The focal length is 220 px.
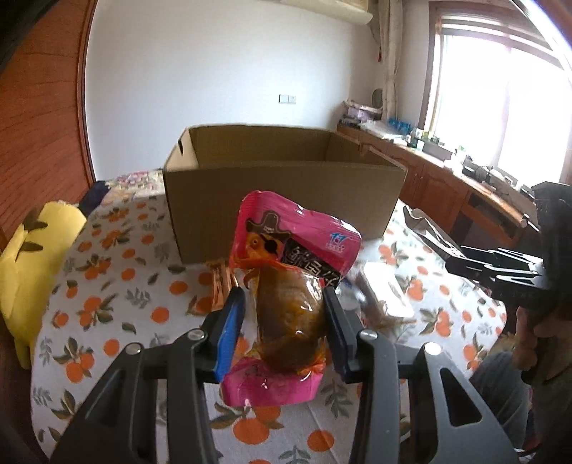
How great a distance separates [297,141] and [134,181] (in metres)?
0.977

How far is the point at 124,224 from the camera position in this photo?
29.1 cm

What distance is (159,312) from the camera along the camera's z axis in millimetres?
188

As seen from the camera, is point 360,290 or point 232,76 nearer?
point 360,290

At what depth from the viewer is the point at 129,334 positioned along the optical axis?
158 millimetres

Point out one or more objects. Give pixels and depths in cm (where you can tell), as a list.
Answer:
- pink snack packet (293, 286): 9.9 cm
- yellow plush (32, 257)
- orange-print tablecloth (107, 286): 19.5 cm
- open cardboard box (281, 190)

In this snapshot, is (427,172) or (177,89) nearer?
(427,172)

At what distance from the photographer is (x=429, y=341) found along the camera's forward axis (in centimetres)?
18.7

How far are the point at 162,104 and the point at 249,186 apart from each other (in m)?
1.920

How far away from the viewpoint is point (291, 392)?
8.6cm

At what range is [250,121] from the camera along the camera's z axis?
5.943 ft

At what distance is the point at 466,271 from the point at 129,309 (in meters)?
0.344

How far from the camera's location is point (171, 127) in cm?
157.4

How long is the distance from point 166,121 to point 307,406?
208.4 cm

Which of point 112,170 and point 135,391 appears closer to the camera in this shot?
point 135,391

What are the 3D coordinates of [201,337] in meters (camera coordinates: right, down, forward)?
(-0.031, 0.037, 0.071)

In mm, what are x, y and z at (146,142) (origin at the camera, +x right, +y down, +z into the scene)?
(-1240, -849, 1557)

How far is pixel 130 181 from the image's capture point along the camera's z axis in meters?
0.930
